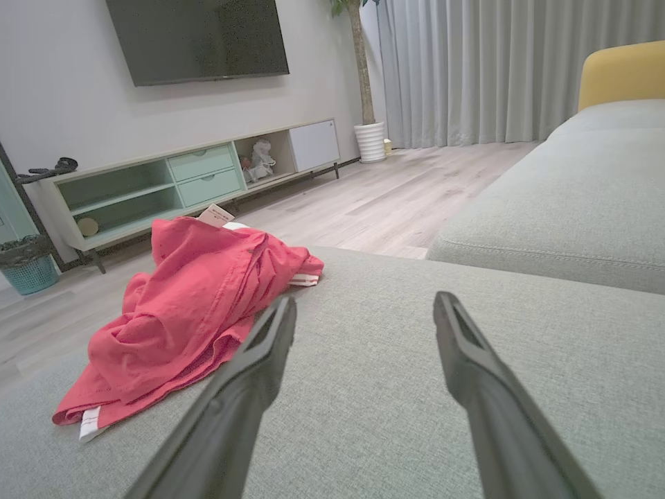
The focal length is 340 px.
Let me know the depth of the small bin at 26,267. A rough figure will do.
That's 6 feet.
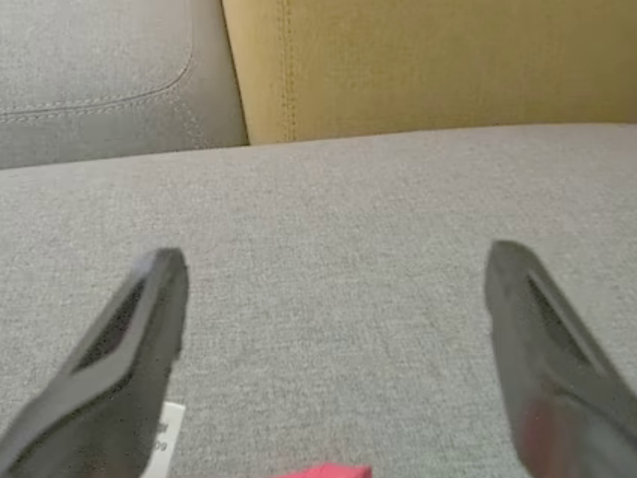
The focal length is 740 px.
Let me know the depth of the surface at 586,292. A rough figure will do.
That's 1 foot.
